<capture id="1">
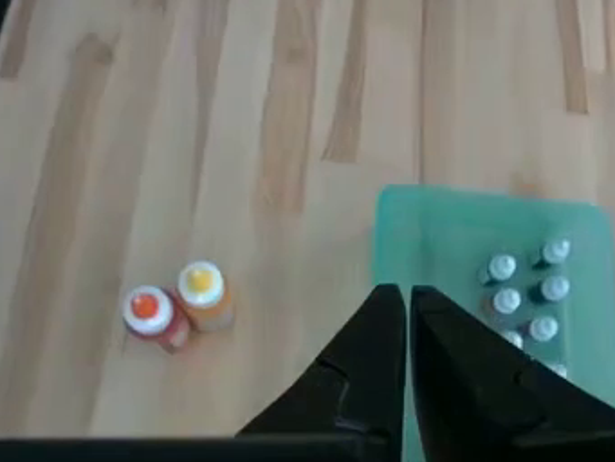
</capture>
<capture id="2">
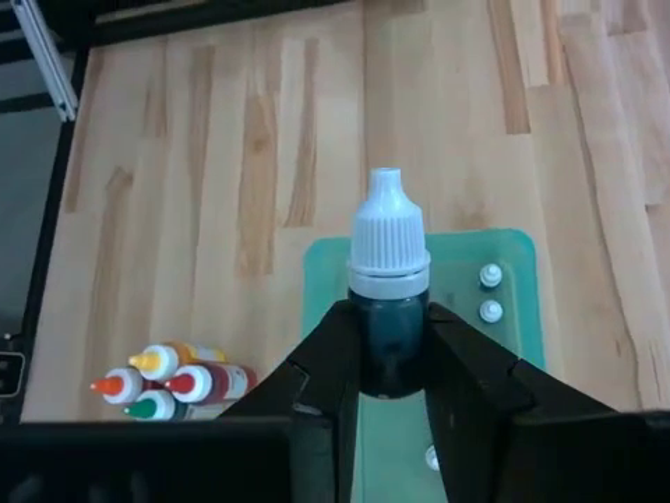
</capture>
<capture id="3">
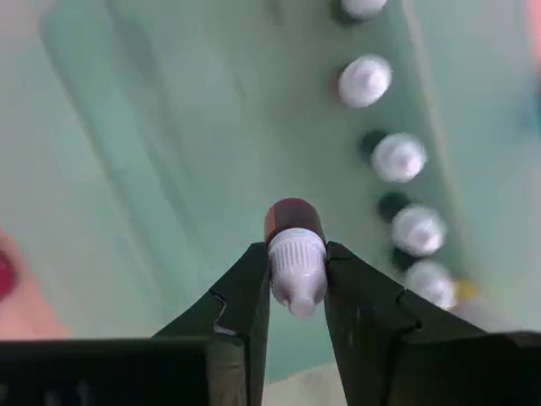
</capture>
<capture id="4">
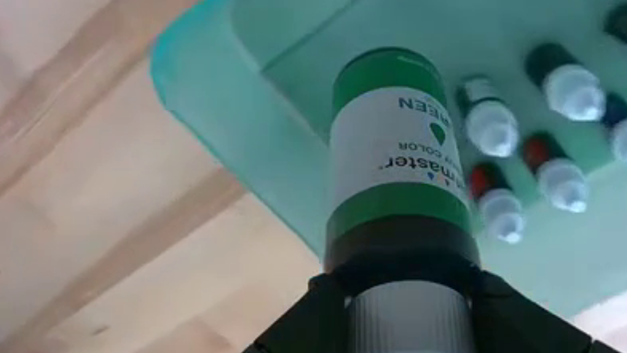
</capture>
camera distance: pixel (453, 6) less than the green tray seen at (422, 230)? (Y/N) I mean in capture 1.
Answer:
N.
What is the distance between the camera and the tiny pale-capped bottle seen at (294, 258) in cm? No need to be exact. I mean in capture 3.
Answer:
9 centimetres.
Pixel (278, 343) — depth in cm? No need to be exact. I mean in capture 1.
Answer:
46 centimetres.
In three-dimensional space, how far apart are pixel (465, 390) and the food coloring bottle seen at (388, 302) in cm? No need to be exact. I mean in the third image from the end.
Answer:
2 centimetres.
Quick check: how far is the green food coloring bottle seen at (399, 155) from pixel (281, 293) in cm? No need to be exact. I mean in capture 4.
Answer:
20 centimetres.
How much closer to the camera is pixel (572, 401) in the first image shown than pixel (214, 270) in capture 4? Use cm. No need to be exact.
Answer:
23 centimetres.
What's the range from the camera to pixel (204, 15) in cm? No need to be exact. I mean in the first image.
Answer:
55 centimetres.
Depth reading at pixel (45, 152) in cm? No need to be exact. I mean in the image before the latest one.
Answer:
19 centimetres.
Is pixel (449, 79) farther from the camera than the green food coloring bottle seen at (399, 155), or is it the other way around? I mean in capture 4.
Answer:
Pixel (449, 79).
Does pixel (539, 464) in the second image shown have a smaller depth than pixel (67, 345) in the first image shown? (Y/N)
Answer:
Y.
